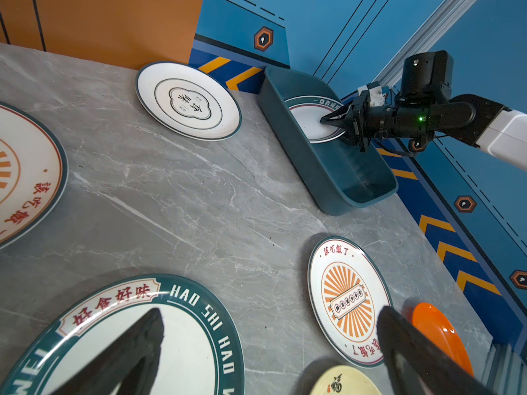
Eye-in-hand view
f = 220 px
Once the photo is flipped left to right, which side of the frame holds the white sunburst plate @ (348, 294), left or right?
Options: left | right
=> left
After a vertical flip of this frame, where would the cream plate @ (184, 97) appear: right or left?
Options: left | right
=> left
